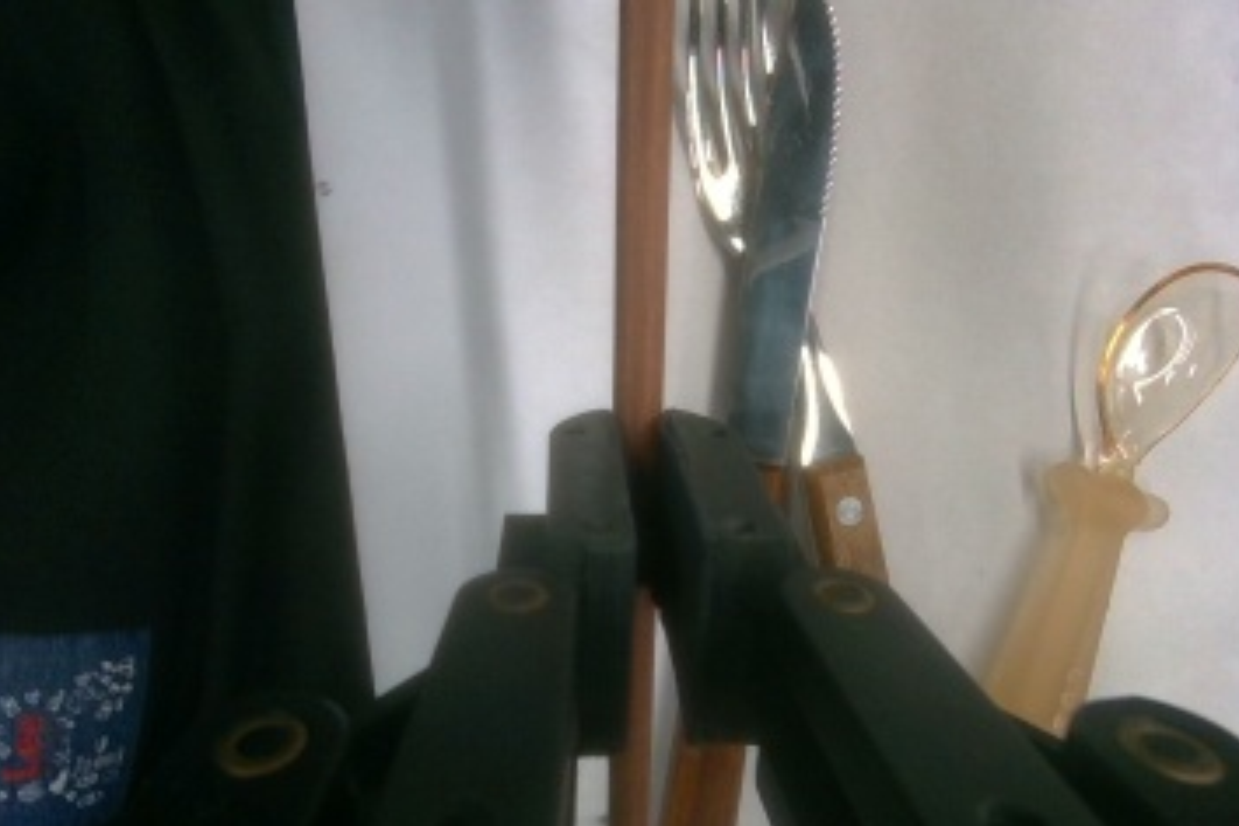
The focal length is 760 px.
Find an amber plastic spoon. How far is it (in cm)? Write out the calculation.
Pixel: (1160, 351)
Opposite edges: (1061, 462), (1168, 512)
Span in the image = sqrt((1168 - 1061)^2 + (512 - 462)^2) = 118 px
Physical span: about 2.6 cm
Distance = focal length * physical span / span in the image = 760 * 2.6 / 118 = 16.7 cm
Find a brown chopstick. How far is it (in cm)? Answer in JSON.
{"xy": [642, 211], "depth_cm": 8.3}
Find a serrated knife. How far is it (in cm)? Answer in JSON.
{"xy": [792, 299], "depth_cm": 15.7}
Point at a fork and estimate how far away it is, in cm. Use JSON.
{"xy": [722, 141], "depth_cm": 16.4}
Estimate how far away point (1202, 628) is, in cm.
18.2
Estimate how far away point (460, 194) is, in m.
0.159
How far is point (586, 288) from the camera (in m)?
0.162
